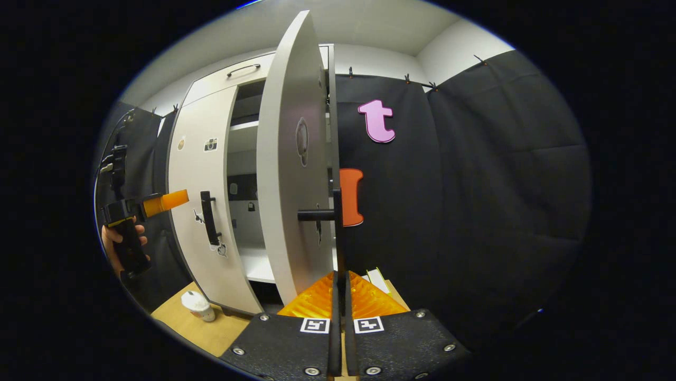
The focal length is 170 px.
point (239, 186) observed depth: 0.59 metres
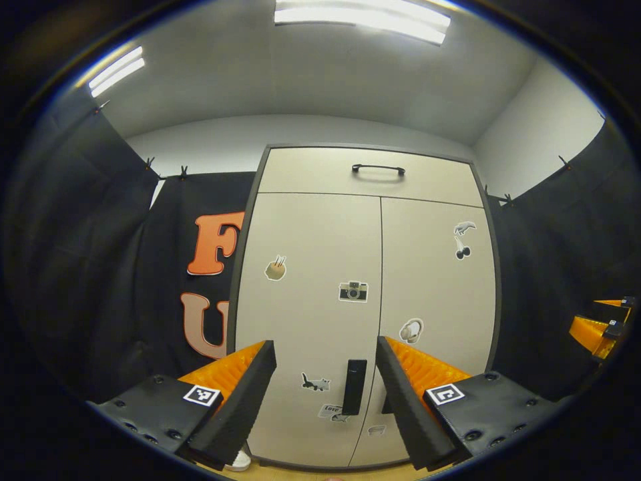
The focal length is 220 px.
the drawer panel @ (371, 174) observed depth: 0.44 metres
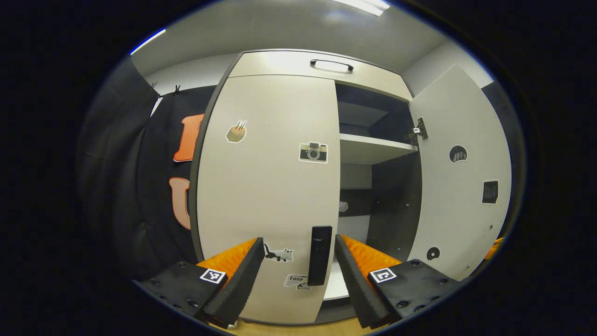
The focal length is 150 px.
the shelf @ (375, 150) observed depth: 0.35 metres
